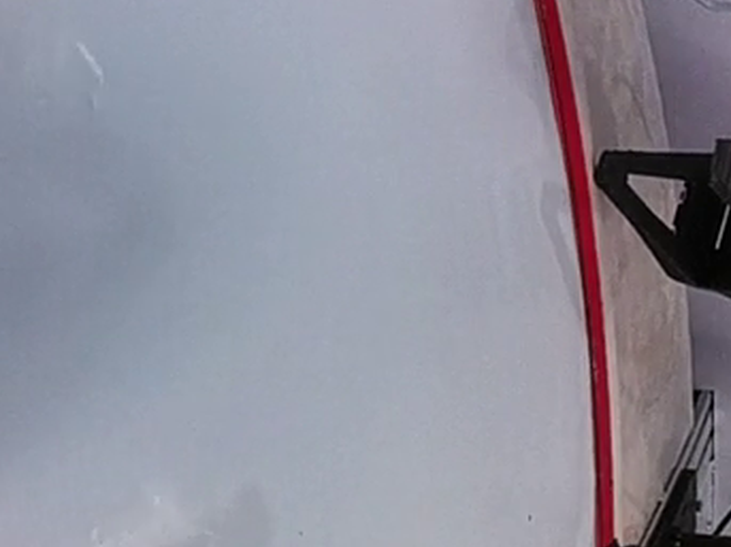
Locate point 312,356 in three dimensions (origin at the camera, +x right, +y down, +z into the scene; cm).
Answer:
(-1.4, 2.3, 20.4)

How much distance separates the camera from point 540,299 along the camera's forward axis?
32.3 centimetres

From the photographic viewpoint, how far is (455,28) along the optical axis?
0.27 meters

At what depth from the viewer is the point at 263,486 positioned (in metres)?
0.19

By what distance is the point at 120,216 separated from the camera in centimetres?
15.4

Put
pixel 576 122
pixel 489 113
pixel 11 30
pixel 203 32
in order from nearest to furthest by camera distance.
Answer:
pixel 11 30
pixel 203 32
pixel 489 113
pixel 576 122

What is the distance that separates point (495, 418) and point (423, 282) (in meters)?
0.07

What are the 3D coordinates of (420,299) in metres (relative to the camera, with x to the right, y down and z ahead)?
(0.018, 0.008, 0.247)

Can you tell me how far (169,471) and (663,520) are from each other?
18.84 inches

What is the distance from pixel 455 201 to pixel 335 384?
0.292 ft

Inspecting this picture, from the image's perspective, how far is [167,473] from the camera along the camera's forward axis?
0.16 meters

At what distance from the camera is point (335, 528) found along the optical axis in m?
0.21

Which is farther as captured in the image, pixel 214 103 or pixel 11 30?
pixel 214 103

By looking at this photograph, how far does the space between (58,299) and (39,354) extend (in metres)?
0.01

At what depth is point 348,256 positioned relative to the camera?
217 millimetres

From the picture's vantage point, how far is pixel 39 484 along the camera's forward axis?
0.14 meters

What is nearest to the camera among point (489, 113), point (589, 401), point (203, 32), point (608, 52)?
point (203, 32)

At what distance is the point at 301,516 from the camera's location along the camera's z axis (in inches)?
7.86

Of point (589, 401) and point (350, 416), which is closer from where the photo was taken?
point (350, 416)

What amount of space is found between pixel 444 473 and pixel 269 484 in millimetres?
88

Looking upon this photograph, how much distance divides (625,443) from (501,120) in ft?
0.81

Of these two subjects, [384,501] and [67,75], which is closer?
[67,75]

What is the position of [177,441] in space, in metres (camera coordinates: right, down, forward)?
(-0.042, 0.039, 0.166)
